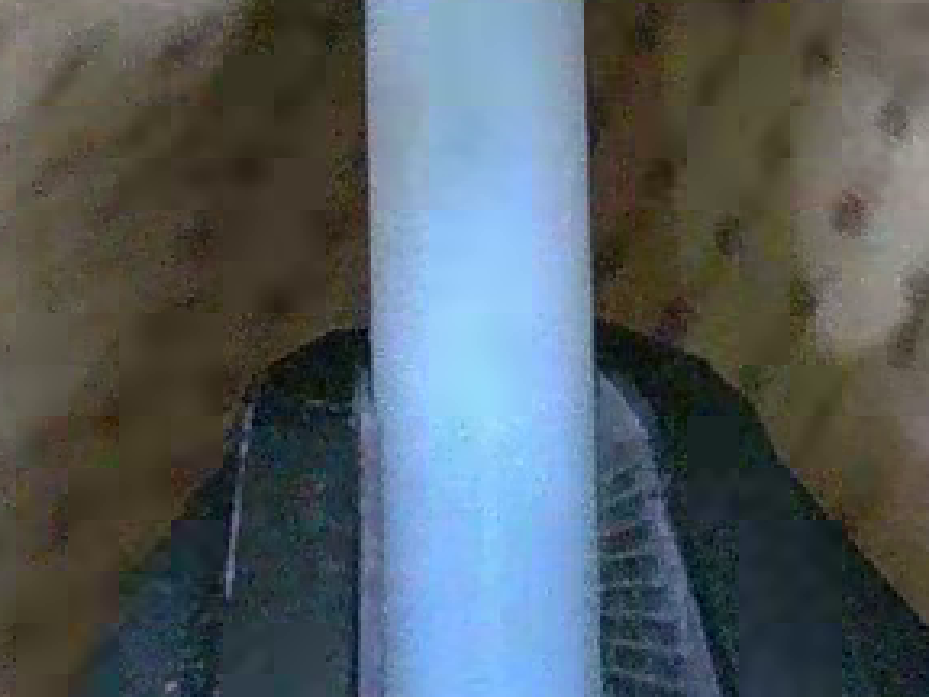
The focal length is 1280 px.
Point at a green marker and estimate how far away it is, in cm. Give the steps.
Position in the image: (475, 356)
Opposite edges: (370, 282), (593, 276)
Size in pixels = √((593 - 370)² + (282 - 276)²) = 223 px
Real size ≈ 1.4 cm
Distance = focal length × real size / size in pixels = 1280 × 1.4 / 223 = 8.0 cm
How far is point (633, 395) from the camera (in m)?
0.08
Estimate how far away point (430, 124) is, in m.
0.08
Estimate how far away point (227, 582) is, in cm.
6.9
